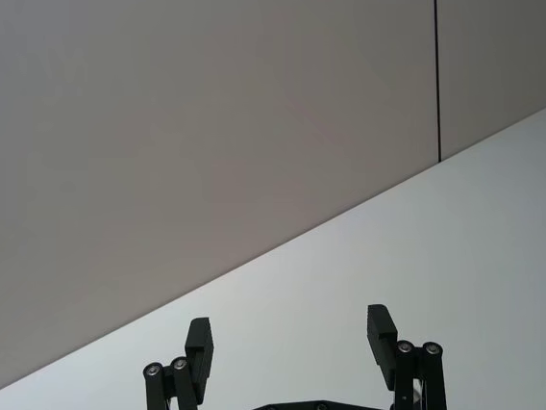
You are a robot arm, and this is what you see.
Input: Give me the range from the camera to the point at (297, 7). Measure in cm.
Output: about 33.6 cm
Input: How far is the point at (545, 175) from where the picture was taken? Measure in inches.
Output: about 16.8 in
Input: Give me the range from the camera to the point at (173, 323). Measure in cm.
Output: about 36.0 cm
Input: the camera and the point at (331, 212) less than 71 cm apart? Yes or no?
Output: yes
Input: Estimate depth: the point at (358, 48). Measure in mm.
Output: about 379 mm
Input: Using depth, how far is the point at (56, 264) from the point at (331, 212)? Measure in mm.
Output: about 281 mm
